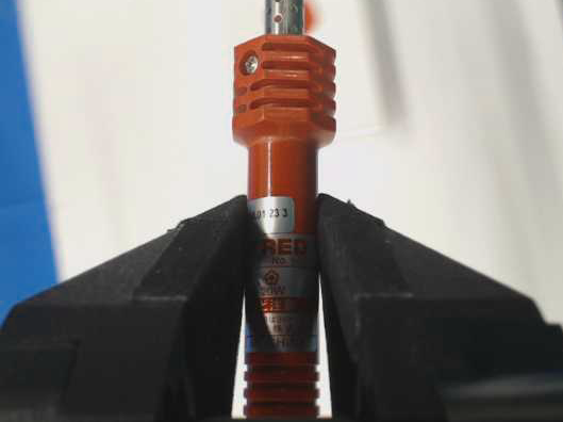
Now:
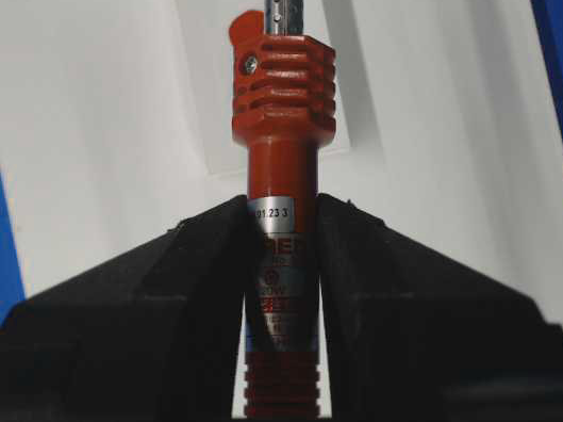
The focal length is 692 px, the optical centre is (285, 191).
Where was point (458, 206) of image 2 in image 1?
[485, 187]
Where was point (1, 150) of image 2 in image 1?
[39, 137]
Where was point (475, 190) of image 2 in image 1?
[502, 171]
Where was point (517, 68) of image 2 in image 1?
[542, 53]
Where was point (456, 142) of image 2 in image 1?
[482, 125]
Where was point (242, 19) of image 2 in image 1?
hidden
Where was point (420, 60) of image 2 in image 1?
[446, 46]
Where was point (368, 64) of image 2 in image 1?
[395, 51]
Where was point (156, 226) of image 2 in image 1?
[188, 208]
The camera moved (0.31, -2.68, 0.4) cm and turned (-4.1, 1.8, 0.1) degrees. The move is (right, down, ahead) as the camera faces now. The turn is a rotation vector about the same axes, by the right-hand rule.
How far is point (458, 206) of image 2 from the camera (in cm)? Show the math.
In image 1: (485, 187)
Lens distortion: small
Without the rotation = (485, 187) rotated by (4.1, -1.8, -0.1) degrees = (462, 137)
Disparity in y = 137 - 206 = -69 px
Pixels from centre = 137 - 191 = -54 px
Depth = (focal length · move down - pixels from centre · move ahead) / disparity = (692 · (-2.68) - (-54) · 0.4) / (-69) = (-1854.56 - (-21.6)) / (-69) = -1832.96 / (-69) = 26.6 cm
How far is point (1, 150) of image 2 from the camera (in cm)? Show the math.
In image 1: (39, 137)
Lens distortion: small
Without the rotation = (39, 137) rotated by (4.1, -1.8, -0.1) degrees = (12, 86)
Disparity in y = 86 - 150 = -64 px
Pixels from centre = 86 - 191 = -105 px
Depth = (focal length · move down - pixels from centre · move ahead) / disparity = (692 · (-2.68) - (-105) · 0.4) / (-64) = (-1854.56 - (-42)) / (-64) = -1812.56 / (-64) = 28.3 cm
